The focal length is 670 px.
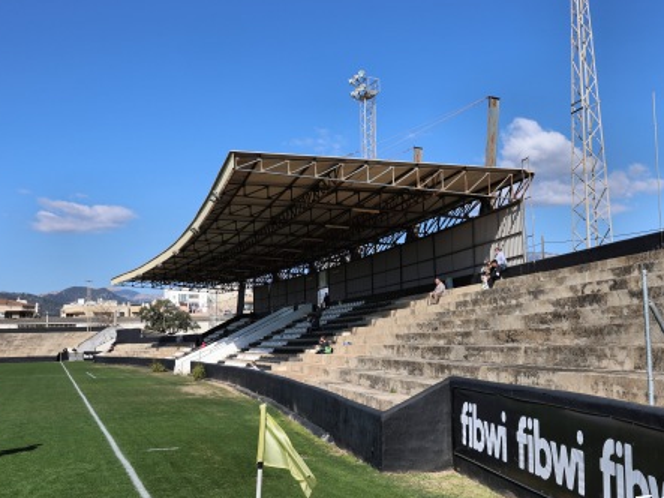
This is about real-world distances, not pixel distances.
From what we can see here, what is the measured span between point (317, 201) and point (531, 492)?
23047mm

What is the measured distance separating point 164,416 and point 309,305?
1192 inches

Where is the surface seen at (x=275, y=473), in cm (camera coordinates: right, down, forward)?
(-85, 335, 1013)

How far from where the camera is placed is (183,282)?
66653 mm

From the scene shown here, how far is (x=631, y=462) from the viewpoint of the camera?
18.8 feet

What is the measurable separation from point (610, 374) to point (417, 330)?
36.6ft

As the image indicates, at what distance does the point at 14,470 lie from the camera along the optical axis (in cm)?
1079

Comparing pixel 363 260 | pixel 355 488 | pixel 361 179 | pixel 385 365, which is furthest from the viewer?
pixel 363 260

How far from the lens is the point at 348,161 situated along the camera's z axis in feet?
80.9

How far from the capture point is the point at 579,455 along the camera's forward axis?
663cm

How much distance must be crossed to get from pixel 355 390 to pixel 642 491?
37.0ft

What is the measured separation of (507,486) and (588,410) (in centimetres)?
227

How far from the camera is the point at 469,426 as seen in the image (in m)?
9.48

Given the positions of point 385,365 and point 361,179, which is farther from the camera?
point 361,179

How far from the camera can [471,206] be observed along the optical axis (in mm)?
30148

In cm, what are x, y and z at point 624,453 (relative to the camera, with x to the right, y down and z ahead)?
(262, 184, 586)

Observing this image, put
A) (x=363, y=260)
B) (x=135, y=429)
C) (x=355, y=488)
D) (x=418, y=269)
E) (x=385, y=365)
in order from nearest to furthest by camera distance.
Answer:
(x=355, y=488) < (x=135, y=429) < (x=385, y=365) < (x=418, y=269) < (x=363, y=260)

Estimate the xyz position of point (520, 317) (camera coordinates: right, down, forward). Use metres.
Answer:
(4.35, 1.57, 15.23)

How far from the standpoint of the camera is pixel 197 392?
25844 mm

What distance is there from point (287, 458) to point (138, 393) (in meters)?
21.6

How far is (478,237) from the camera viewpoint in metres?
28.4

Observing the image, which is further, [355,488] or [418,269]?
[418,269]

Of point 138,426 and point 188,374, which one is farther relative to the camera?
point 188,374
